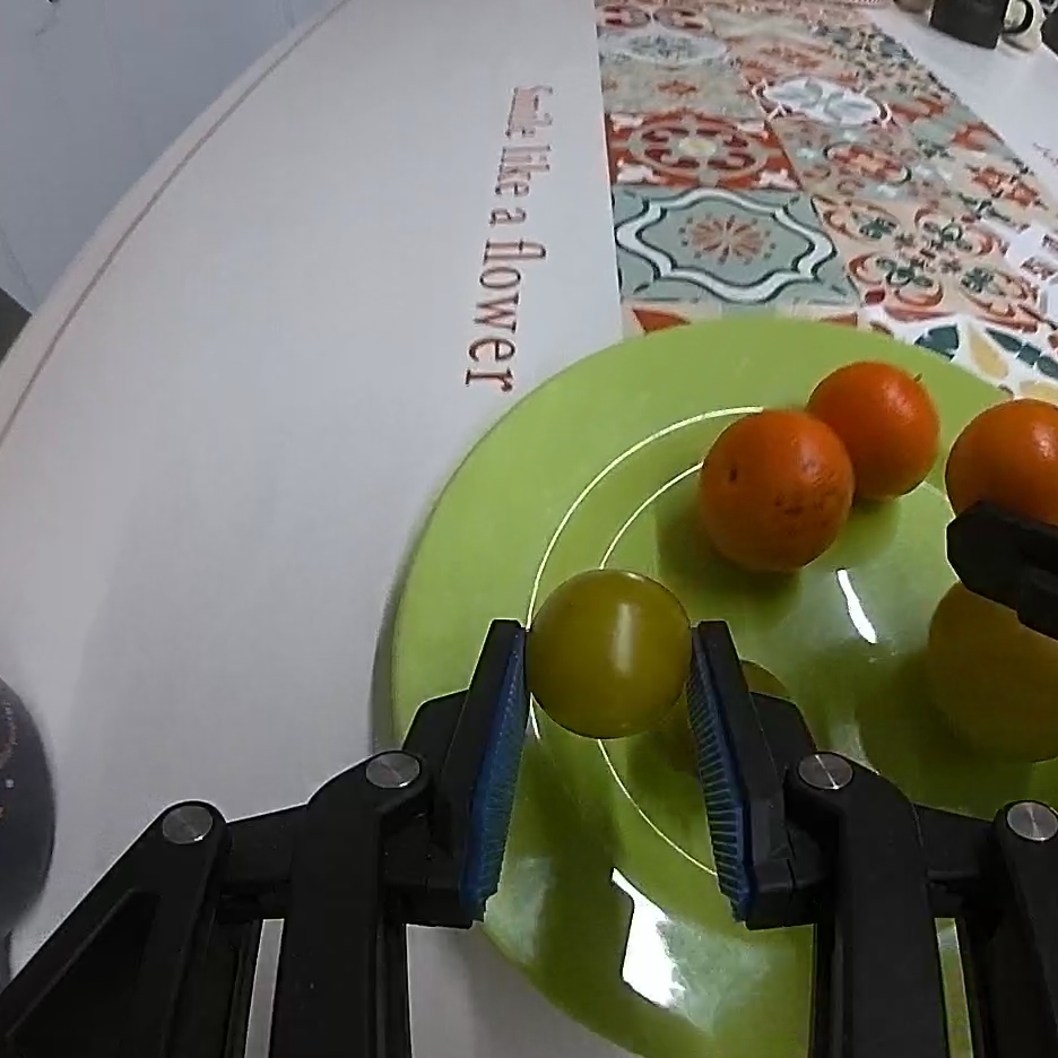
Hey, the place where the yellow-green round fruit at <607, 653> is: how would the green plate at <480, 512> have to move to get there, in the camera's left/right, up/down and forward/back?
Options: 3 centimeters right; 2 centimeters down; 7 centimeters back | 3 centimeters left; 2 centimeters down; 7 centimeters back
3 centimeters right; 2 centimeters down; 7 centimeters back

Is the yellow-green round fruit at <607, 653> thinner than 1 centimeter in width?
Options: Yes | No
No

